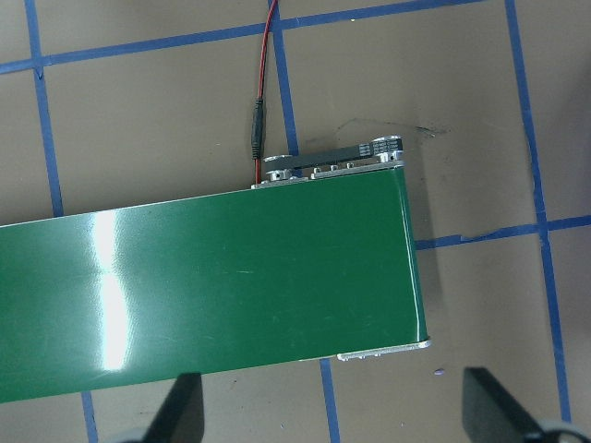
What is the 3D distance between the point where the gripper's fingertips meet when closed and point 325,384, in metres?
0.295

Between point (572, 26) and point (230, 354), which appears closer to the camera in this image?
point (230, 354)

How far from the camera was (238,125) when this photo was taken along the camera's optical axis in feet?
1.409

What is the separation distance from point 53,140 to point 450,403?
1.585 feet

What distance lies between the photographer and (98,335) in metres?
0.367

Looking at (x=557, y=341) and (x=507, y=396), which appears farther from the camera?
(x=557, y=341)

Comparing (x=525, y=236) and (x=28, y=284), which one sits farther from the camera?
(x=525, y=236)

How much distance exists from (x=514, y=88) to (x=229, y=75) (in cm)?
28.8

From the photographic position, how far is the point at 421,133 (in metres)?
0.431

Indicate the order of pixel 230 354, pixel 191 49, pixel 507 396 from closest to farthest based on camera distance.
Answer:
pixel 507 396
pixel 230 354
pixel 191 49

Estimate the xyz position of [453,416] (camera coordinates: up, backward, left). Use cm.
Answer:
(-20.3, -43.5, -15.6)

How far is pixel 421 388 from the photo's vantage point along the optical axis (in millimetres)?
434

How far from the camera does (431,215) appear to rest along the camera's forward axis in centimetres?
43.2

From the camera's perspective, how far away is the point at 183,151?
1.410 ft

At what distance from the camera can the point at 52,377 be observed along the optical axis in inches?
14.41

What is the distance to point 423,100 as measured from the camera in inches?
16.94

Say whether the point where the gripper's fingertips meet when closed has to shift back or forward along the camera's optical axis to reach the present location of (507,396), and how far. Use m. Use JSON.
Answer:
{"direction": "back", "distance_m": 0.037}

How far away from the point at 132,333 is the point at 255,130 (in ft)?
0.717

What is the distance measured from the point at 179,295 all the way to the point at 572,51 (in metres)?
0.452

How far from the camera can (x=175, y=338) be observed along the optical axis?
14.46 inches

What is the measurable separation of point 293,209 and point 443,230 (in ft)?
0.547

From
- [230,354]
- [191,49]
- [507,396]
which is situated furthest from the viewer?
[191,49]

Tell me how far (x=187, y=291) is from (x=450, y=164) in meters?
0.282

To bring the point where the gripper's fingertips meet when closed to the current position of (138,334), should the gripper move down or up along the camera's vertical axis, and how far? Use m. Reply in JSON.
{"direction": "down", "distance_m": 0.040}

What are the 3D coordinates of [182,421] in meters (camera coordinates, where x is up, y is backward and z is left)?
(-0.057, -0.119, 0.033)

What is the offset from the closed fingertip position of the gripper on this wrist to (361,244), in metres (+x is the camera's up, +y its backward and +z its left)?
(0.038, -0.206, -0.041)

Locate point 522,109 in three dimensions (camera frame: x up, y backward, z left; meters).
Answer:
(0.111, -0.431, -0.224)
